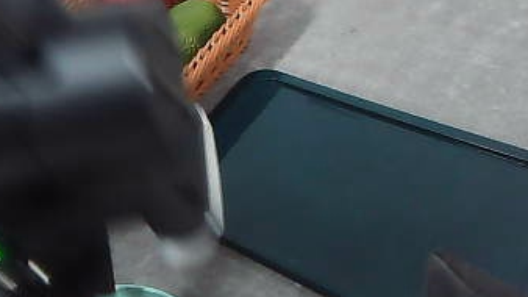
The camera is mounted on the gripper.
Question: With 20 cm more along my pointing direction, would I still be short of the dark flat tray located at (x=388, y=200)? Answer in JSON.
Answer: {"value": true}

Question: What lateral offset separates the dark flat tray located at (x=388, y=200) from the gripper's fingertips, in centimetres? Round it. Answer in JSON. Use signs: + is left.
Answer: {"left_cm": -15}

